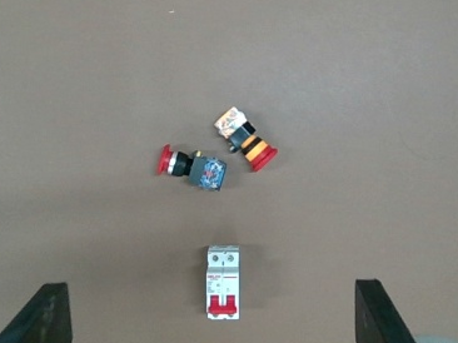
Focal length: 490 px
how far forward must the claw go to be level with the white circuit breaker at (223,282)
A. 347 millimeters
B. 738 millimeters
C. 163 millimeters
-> A. 347 millimeters
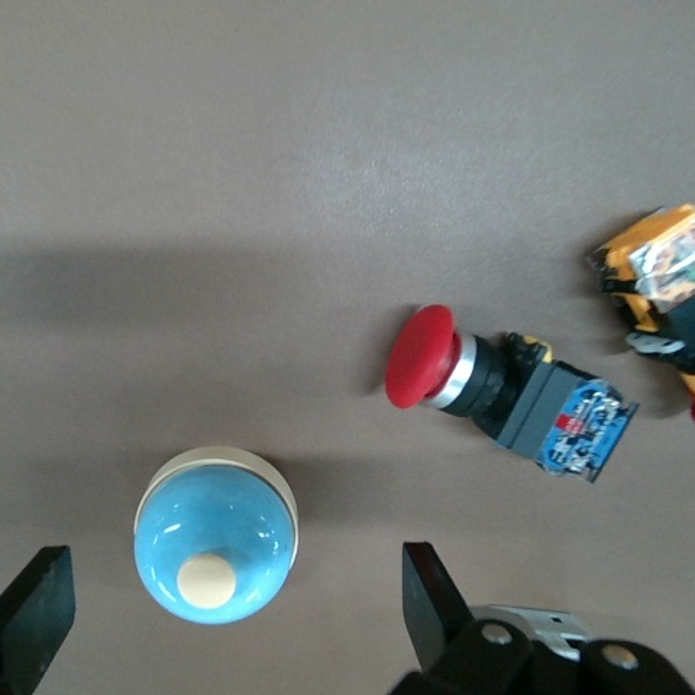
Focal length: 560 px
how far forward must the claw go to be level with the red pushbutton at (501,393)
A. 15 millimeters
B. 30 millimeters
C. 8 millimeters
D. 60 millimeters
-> B. 30 millimeters
